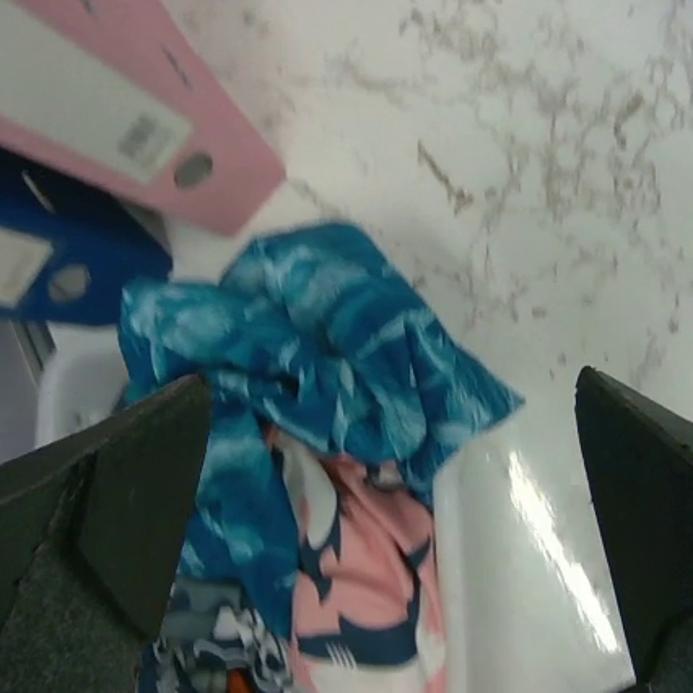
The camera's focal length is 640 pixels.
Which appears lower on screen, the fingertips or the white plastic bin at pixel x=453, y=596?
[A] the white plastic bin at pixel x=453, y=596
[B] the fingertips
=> [A] the white plastic bin at pixel x=453, y=596
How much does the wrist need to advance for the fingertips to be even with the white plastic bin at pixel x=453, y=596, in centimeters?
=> 0.7 centimeters
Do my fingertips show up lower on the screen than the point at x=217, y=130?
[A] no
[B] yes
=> [B] yes
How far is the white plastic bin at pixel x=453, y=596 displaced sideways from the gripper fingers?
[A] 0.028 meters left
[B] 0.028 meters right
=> [B] 0.028 meters right
